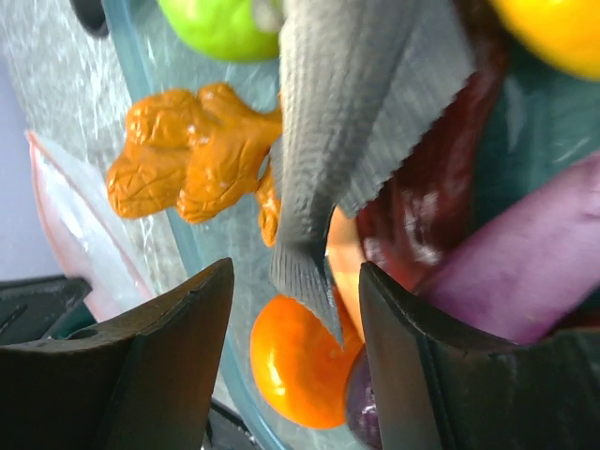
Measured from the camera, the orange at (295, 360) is 19.8cm away.
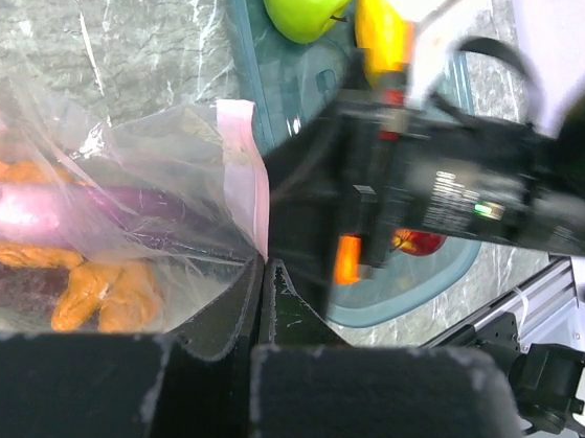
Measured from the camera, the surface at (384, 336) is 46.6cm away.
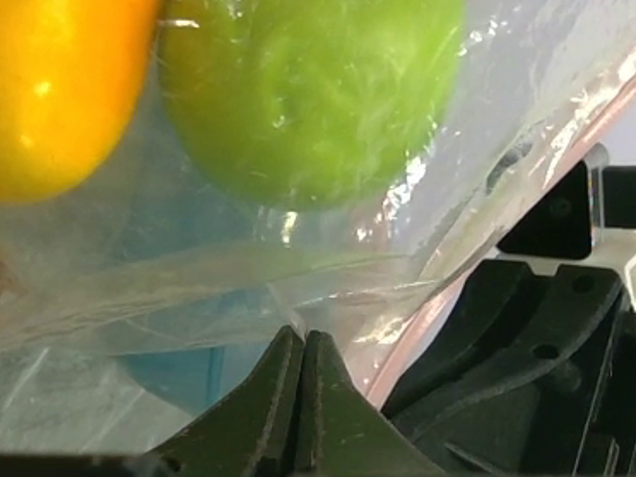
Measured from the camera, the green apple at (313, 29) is 14.4cm away.
